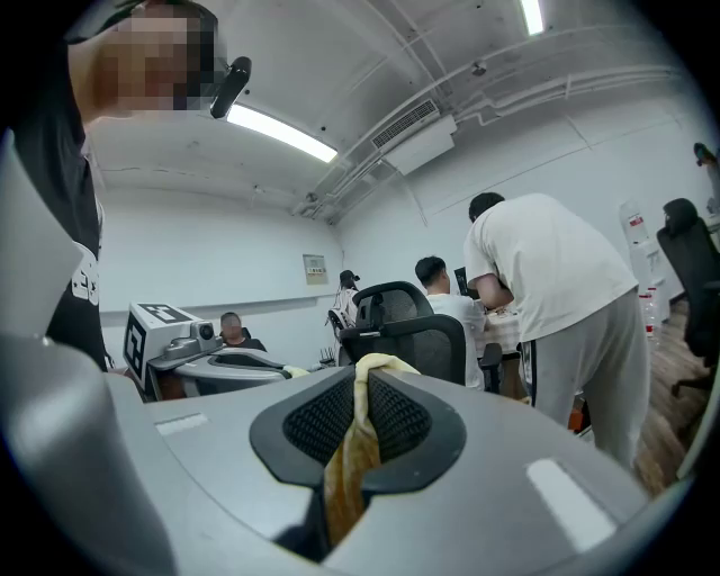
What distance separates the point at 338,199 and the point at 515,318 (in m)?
3.10

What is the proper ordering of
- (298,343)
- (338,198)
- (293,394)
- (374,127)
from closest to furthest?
(293,394) < (374,127) < (298,343) < (338,198)

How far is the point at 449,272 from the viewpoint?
7.160 feet

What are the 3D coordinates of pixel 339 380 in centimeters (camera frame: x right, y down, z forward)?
(-1.4, 5.6, 9.0)

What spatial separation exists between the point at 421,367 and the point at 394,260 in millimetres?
2373

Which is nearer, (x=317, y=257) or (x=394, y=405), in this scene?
(x=394, y=405)

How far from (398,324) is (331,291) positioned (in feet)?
9.19

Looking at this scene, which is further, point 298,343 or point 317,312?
point 317,312

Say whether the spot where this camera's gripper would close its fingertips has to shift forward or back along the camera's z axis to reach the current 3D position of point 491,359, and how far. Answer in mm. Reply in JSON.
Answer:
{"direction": "forward", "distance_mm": 502}

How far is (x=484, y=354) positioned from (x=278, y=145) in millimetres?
2984

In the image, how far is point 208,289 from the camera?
5.810ft

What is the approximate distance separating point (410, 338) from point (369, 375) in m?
0.43

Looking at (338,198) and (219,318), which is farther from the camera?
(338,198)

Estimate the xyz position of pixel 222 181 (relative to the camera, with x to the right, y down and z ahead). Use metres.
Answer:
(-2.042, -1.476, 1.815)

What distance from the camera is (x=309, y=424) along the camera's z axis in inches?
2.41

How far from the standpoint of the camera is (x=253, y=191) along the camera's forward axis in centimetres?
210.8

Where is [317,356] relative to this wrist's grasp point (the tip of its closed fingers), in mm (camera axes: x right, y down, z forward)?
(-765, 1179, 2594)

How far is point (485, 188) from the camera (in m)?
1.75

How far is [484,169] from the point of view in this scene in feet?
5.60

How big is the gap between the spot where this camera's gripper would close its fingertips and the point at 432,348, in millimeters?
428

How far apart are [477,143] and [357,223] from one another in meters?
2.41

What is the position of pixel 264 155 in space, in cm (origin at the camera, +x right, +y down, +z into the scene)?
(-136.9, -177.9, 183.8)

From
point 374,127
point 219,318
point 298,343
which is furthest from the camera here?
point 298,343

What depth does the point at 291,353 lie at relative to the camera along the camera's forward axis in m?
2.42

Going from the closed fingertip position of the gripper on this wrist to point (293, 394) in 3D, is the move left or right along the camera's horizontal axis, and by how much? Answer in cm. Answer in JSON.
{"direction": "left", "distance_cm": 2.4}

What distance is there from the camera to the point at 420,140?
5.467 ft

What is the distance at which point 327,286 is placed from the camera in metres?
3.18
